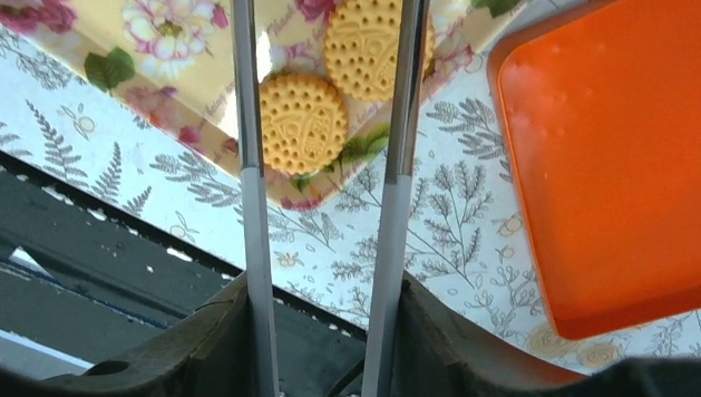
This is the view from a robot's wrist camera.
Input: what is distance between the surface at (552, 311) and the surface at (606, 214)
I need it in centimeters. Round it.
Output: 8 cm
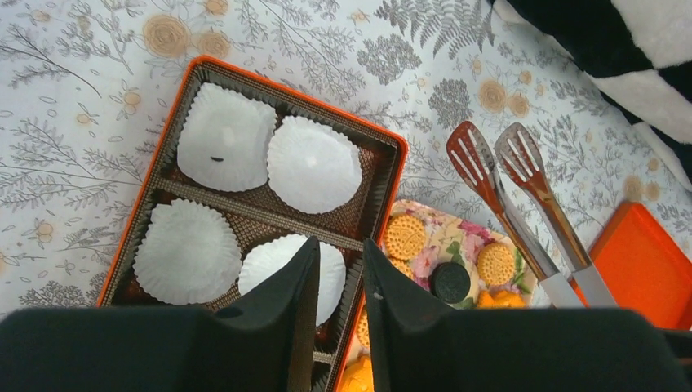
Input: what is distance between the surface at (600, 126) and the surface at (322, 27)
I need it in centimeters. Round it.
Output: 40 cm
